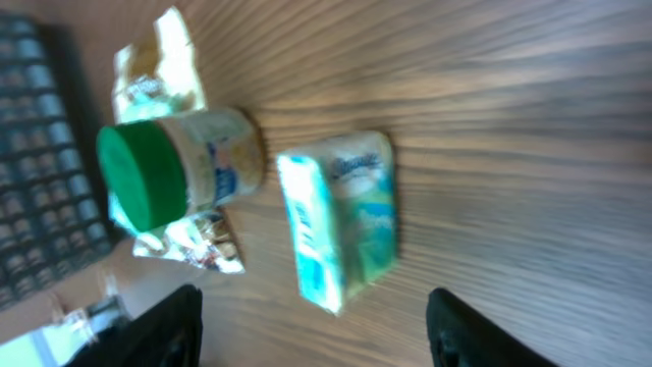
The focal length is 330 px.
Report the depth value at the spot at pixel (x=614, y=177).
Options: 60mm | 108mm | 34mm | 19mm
108mm
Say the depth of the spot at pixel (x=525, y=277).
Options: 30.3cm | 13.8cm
13.8cm
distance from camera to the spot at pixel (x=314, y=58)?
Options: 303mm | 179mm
179mm
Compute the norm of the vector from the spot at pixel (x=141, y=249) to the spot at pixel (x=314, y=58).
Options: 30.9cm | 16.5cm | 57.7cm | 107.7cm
30.9cm
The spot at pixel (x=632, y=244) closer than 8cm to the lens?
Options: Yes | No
No
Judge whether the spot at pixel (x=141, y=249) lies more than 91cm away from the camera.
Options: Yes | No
No
